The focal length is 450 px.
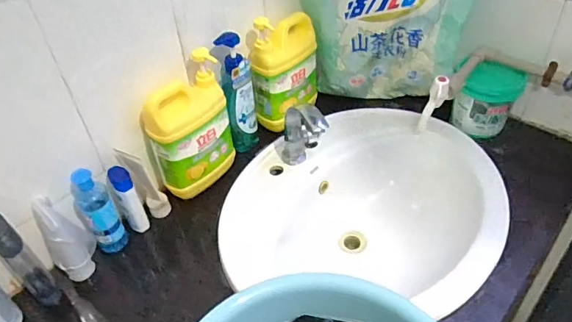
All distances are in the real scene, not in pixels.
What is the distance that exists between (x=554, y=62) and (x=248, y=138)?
1.929ft

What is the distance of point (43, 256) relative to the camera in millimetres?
704

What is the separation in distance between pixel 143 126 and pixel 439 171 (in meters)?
0.55

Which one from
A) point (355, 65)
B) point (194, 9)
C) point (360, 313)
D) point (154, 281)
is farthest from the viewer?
point (355, 65)

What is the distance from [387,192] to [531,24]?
40.5 cm

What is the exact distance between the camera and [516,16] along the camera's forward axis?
32.77 inches

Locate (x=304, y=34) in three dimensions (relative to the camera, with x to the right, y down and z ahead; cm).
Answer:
(3.7, -24.6, 88.5)

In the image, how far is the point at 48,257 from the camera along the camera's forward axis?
28.00 inches

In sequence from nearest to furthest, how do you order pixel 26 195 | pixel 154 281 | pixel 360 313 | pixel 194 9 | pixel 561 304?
pixel 360 313, pixel 26 195, pixel 194 9, pixel 154 281, pixel 561 304

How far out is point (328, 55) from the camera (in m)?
0.96

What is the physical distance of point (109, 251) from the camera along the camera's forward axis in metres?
0.76

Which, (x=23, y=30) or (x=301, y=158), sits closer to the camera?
(x=23, y=30)

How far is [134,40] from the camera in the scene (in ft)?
2.27

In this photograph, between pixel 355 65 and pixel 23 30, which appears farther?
pixel 355 65

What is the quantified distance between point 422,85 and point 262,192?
409 mm

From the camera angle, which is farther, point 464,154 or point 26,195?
point 464,154

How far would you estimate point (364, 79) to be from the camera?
3.261 feet

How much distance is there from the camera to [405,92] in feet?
3.29

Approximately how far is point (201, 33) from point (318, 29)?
27.2 centimetres

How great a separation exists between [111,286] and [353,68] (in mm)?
632

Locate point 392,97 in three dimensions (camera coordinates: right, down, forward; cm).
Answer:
(24.0, -14.4, 102.8)

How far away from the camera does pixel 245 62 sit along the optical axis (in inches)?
32.09

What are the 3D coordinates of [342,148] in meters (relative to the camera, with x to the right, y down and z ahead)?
(0.113, -0.026, 0.907)
